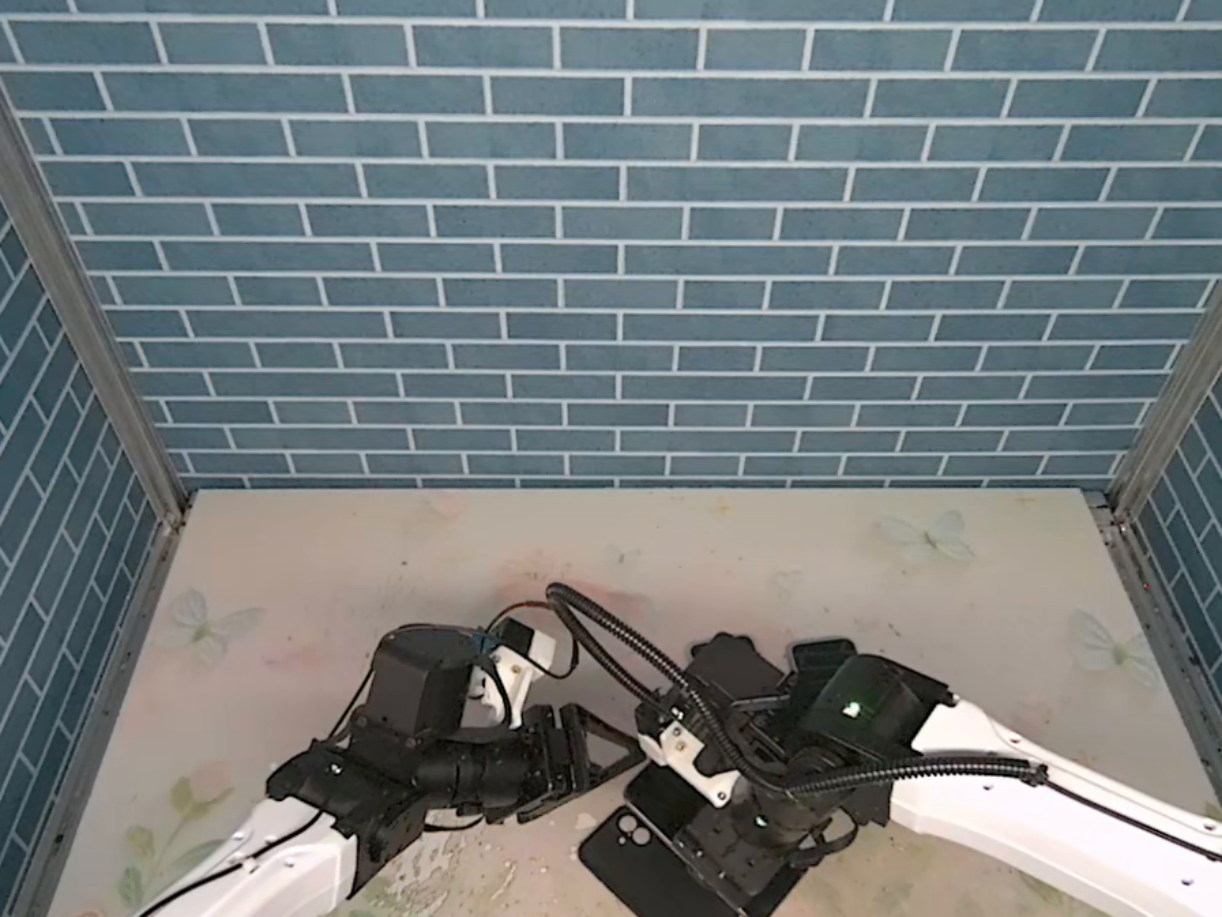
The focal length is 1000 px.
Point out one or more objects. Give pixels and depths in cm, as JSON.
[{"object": "black phone case", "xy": [660, 882], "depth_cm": 92.6}]
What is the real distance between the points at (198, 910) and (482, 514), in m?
0.765
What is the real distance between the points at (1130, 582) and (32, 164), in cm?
124.6
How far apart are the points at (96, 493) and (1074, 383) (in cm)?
111.1
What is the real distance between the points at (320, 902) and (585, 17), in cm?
72.5
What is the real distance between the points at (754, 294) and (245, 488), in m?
0.673
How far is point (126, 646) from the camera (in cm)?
115.6
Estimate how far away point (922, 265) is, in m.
1.026
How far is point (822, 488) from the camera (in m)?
1.234
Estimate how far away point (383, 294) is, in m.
1.052
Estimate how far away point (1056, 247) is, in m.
1.012
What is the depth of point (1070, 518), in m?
1.236
